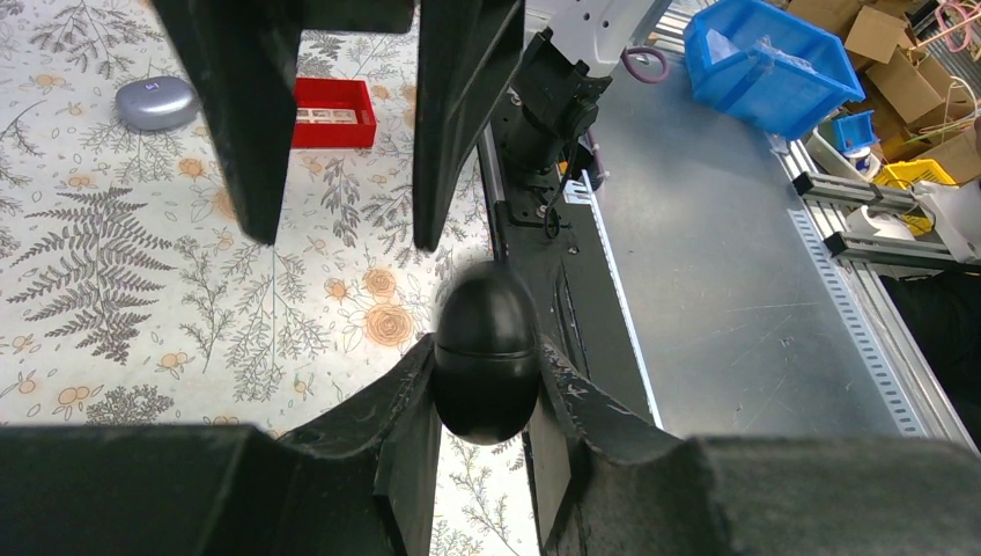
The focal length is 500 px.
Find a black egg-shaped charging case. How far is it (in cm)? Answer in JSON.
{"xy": [486, 336], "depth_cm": 10.3}
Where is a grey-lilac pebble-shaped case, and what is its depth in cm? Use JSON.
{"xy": [156, 102], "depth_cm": 43.4}
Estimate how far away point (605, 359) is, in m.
0.485
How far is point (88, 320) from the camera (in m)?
0.355
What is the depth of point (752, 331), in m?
0.574
